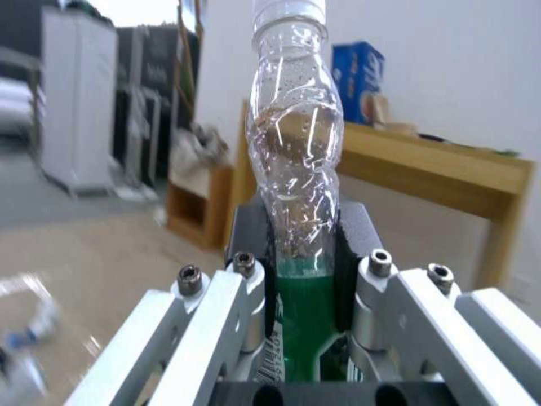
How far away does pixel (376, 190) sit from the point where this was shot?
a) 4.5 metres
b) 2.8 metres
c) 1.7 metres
c
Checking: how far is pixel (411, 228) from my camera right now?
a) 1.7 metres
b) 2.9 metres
a
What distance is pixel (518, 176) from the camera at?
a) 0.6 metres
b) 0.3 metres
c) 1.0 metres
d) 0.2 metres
c
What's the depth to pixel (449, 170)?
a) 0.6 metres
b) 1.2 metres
b
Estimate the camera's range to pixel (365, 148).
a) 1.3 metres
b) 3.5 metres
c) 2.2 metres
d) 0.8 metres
a
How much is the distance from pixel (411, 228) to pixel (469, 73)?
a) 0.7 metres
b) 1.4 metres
a
